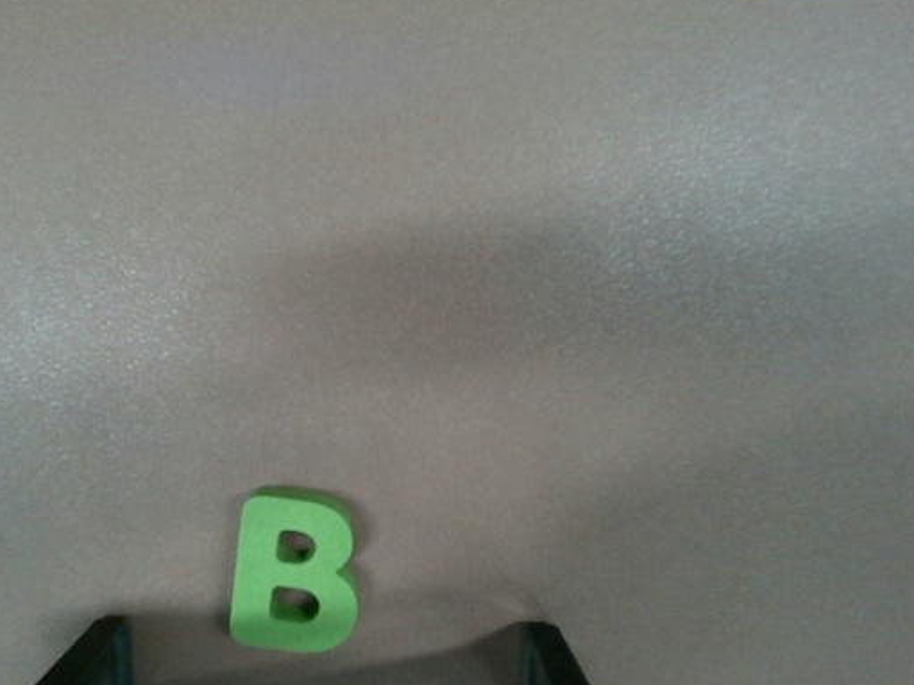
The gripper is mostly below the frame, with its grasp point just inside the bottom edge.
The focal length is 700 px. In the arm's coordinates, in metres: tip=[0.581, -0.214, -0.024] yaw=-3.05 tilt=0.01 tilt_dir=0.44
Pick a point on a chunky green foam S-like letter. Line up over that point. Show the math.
Chunky green foam S-like letter: pixel (296, 592)
Spot straight below the gripper: (327, 658)
Gap right in the image ≈ -0.004 m
Gap up in the image ≈ 0.024 m
Image right, in the arm's axes = (cos(yaw), sin(yaw)) = (cos(-3.05), sin(-3.05)) = (-0.996, -0.091)
Image up, in the arm's axes = (-sin(yaw), cos(yaw)) = (0.091, -0.996)
Move = gap right × image right + gap up × image up = -0.004 × (-0.996, -0.091) + 0.024 × (0.091, -0.996) = (0.006, -0.024) m
Goal = tip + move = (0.581, -0.214) + (0.006, -0.024) = (0.587, -0.238) m
Distance to move = √(0.006² + (-0.024)²) = 0.025 m
Already lined up (within 0.02 m)? 0.025 ≥ 0.02, so no
